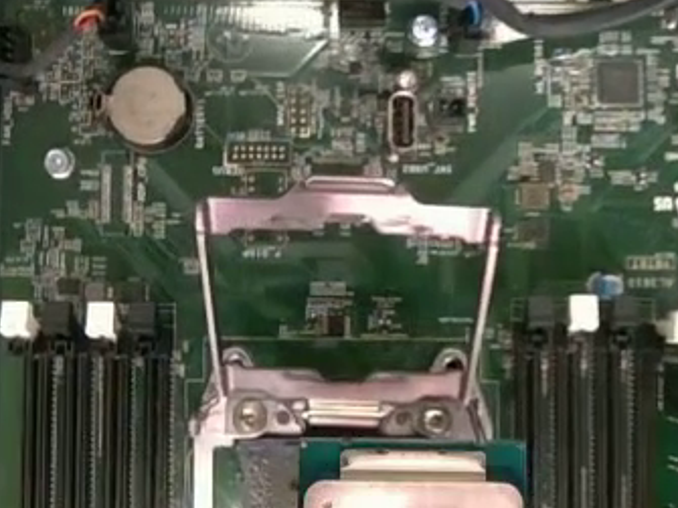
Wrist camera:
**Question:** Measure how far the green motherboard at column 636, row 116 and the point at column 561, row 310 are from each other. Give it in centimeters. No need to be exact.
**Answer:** 6

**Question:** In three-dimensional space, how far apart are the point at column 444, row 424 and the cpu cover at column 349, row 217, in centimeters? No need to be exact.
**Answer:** 6

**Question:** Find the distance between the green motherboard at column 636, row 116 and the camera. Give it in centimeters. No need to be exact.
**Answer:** 21

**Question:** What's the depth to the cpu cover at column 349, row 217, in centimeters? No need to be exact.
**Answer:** 21

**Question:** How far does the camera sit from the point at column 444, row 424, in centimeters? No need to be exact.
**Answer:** 20

